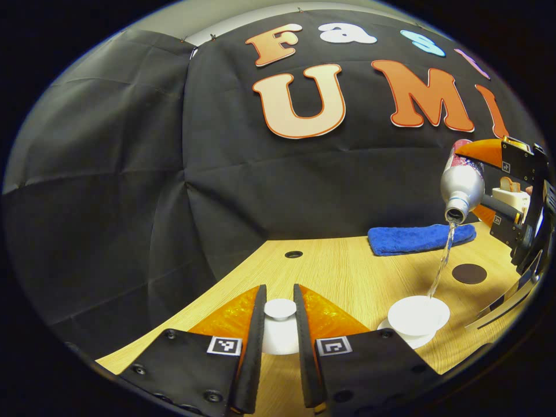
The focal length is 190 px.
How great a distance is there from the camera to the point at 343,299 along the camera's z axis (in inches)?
11.67

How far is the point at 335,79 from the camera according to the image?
1.481 ft

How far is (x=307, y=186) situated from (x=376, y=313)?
18.38 inches

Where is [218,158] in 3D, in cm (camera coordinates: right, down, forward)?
(-21.3, -20.5, 62.1)

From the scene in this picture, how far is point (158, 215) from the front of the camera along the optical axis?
51.3cm

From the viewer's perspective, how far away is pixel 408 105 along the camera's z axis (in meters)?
0.39

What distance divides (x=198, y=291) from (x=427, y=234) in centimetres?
85.3

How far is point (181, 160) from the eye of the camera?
60.9 cm

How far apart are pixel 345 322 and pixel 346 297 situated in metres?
0.27

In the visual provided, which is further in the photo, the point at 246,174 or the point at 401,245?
the point at 246,174

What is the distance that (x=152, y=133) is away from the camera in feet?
1.56

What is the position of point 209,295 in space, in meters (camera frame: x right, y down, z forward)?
(-0.148, 0.212, 0.339)

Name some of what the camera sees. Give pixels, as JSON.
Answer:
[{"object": "coaster", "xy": [469, 274]}, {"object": "lid", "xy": [280, 309]}, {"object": "teacup", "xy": [417, 316]}]

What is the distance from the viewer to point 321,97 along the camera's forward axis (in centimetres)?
49.0

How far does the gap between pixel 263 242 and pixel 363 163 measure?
1.579 ft

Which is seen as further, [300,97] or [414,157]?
[300,97]

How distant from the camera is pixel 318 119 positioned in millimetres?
518

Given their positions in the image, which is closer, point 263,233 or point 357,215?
point 357,215
